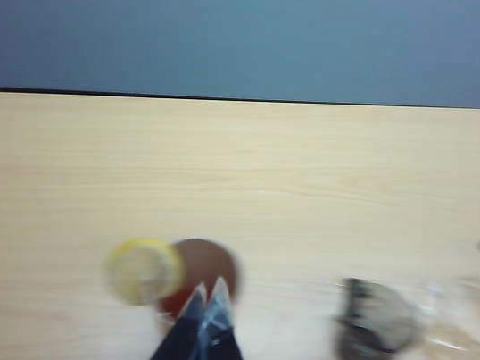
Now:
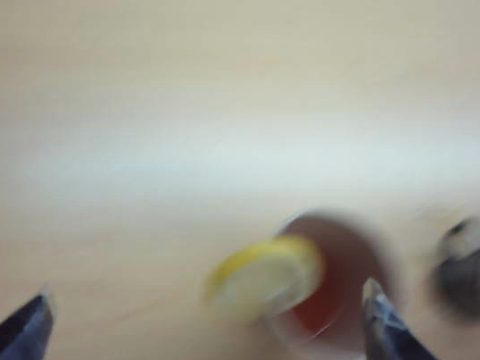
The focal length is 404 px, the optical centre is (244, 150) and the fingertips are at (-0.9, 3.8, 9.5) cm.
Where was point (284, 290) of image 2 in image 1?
[153, 276]
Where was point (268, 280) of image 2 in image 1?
[142, 265]
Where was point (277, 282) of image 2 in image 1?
[148, 268]
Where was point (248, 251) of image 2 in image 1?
[131, 242]
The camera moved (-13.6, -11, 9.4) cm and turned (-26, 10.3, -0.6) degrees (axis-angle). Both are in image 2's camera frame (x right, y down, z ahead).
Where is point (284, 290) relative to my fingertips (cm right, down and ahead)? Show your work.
Match in image 1: (153, 276)
Lens distortion: small
With the camera's turn undone = (153, 276) rotated by (26, -10.3, 0.6) degrees = (76, 88)
Disparity in x = 76 - 284 = -208 px
Pixels from centre = 76 - 244 = -168 px
Depth = (focal length · move right - pixels from centre · move ahead) / disparity = (404 · (-13.6) - (-168) · 9.4) / (-208) = (-5494.4 - (-1579.2)) / (-208) = -3915.2 / (-208) = 18.8 cm
Right of the camera = (x - centre x) · depth / focal length = (284 - 244) · 18.8 / 404 = 1.9 cm
Down from the camera = (y - centre y) · depth / focal length = (290 - 150) · 18.8 / 404 = 6.5 cm
From the fingertips = (right, down, depth) - fingertips = (1.9, 6.5, 18.8) - (-0.9, 3.8, 9.5) = (2.8, 2.7, 9.3) cm
Between the fingers? no
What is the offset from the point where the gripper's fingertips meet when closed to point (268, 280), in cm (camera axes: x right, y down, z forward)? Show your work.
Match in image 1: (142, 265)
Lens distortion: small
With the camera's turn undone = (142, 265) rotated by (26, -10.3, 0.6) degrees = (62, 77)
Disparity in x = 62 - 268 = -206 px
Pixels from centre = 62 - 244 = -182 px
Depth = (focal length · move right - pixels from centre · move ahead) / disparity = (404 · (-13.6) - (-182) · 9.4) / (-206) = (-5494.4 - (-1710.8)) / (-206) = -3783.6 / (-206) = 18.4 cm
Right of the camera = (x - centre x) · depth / focal length = (268 - 244) · 18.4 / 404 = 1.1 cm
Down from the camera = (y - centre y) · depth / focal length = (280 - 150) · 18.4 / 404 = 5.9 cm
From the fingertips = (right, down, depth) - fingertips = (1.1, 5.9, 18.4) - (-0.9, 3.8, 9.5) = (2.0, 2.1, 8.9) cm
Between the fingers? no
